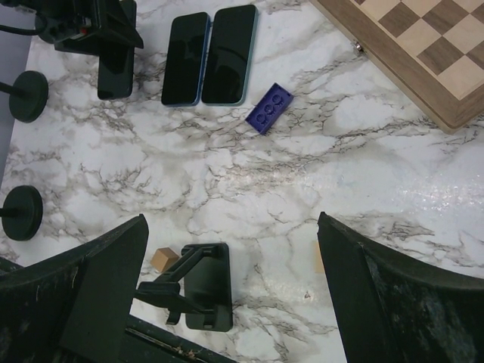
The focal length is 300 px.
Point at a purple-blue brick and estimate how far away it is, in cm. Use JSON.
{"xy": [277, 98], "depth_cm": 38.9}
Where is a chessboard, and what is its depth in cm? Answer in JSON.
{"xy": [426, 43], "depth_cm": 30.9}
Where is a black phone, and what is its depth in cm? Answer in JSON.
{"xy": [116, 57], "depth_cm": 43.8}
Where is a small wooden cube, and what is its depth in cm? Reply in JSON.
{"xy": [165, 257], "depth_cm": 41.5}
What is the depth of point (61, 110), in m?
0.59
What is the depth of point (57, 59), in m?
0.61
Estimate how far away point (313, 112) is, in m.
0.38
